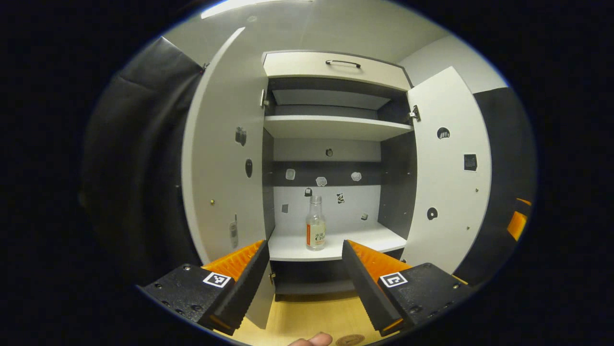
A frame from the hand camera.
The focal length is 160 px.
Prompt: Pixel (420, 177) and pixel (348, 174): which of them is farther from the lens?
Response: pixel (348, 174)

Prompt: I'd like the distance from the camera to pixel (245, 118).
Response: 253 millimeters

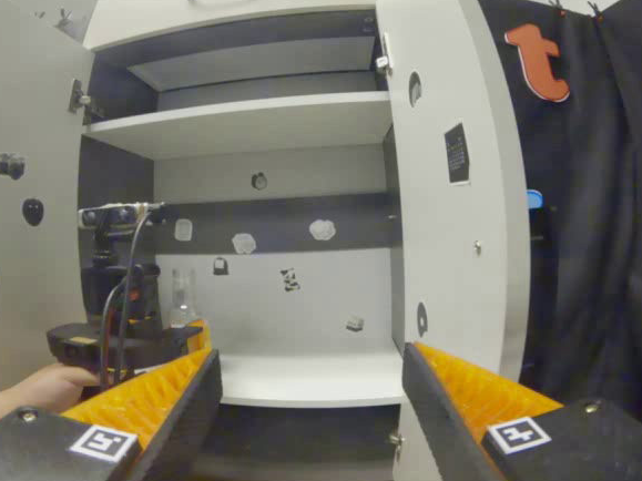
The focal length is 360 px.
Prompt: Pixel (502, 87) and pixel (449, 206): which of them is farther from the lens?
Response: pixel (449, 206)

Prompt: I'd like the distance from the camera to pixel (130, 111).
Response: 573 millimeters

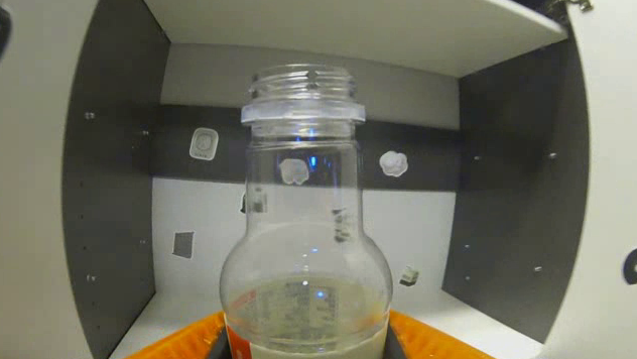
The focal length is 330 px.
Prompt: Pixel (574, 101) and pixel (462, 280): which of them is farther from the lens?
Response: pixel (462, 280)

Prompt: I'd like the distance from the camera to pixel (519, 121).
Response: 376 millimeters

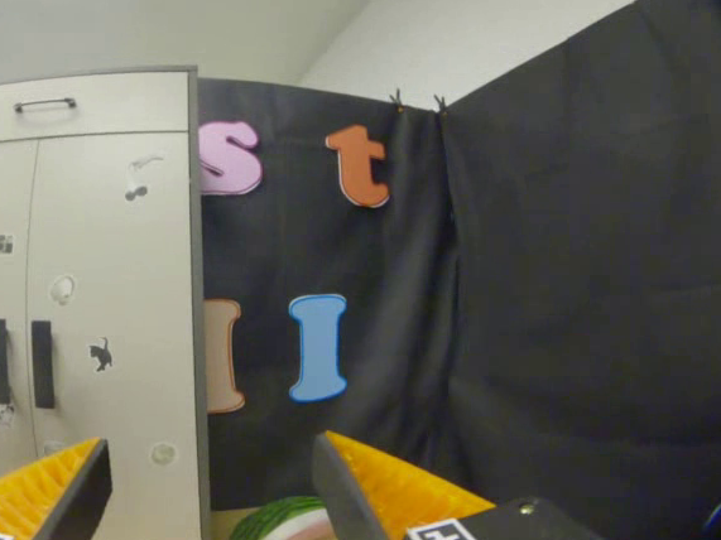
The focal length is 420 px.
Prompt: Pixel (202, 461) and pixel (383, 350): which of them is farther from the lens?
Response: pixel (383, 350)

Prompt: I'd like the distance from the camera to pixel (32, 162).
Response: 465 millimeters

